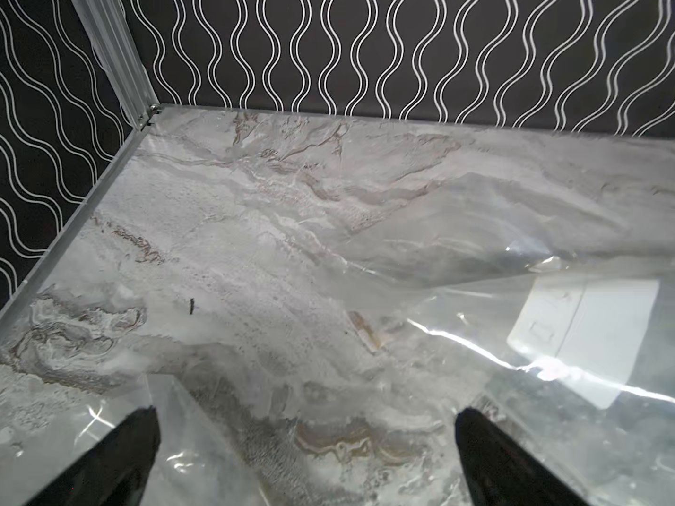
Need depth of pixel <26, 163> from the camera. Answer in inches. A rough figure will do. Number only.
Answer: 12
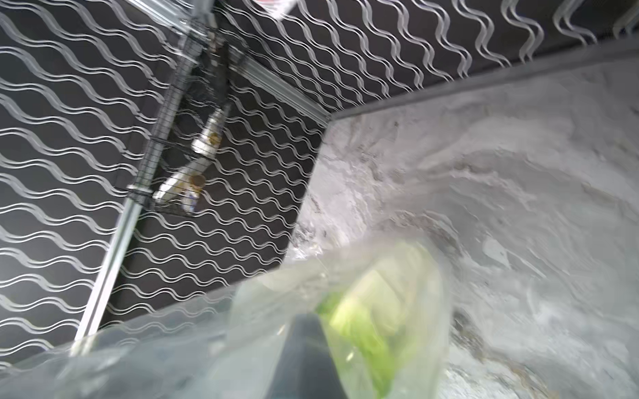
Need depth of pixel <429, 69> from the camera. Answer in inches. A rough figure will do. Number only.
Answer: 17
